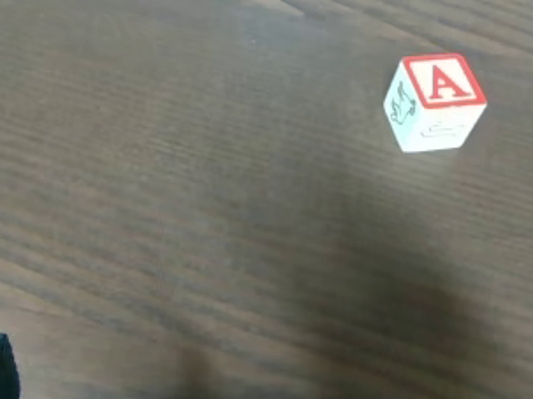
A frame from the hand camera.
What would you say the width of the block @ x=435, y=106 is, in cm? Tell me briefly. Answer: In reality, the block @ x=435, y=106 is 4.2 centimetres wide.
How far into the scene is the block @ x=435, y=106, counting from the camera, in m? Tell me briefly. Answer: The range from the camera to the block @ x=435, y=106 is 0.230 metres.
